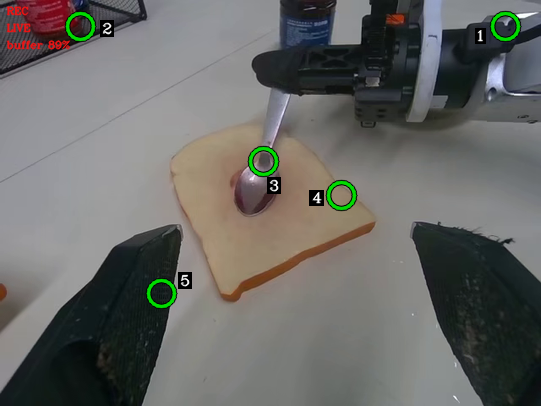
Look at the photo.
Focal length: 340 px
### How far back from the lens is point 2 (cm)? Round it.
41

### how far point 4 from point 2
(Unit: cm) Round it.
40

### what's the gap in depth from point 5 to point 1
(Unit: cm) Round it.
10

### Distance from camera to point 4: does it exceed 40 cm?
no

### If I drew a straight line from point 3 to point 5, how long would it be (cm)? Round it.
17

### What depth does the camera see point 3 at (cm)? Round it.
24

